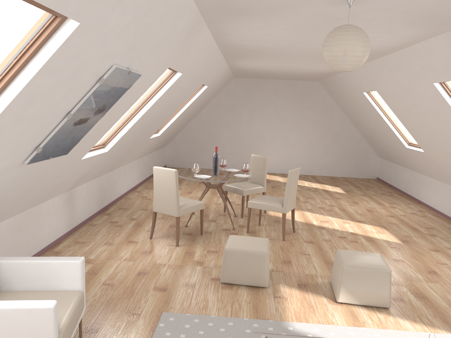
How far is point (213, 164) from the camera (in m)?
5.997
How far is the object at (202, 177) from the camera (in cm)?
566.2
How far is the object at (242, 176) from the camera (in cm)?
589.4
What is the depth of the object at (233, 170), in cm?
635.2
